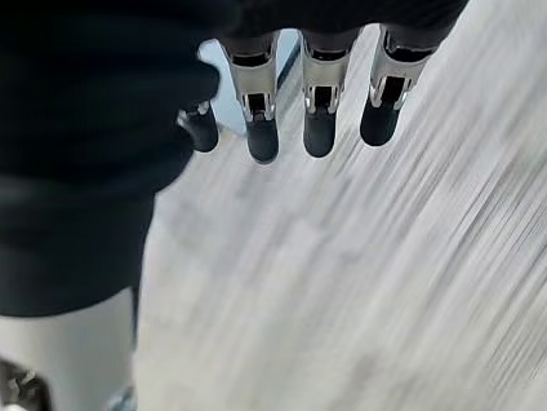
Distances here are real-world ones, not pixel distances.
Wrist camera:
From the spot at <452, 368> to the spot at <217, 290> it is sixty-six centimetres.
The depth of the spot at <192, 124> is fourteen centimetres.
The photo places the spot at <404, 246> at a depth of seventy-five centimetres.
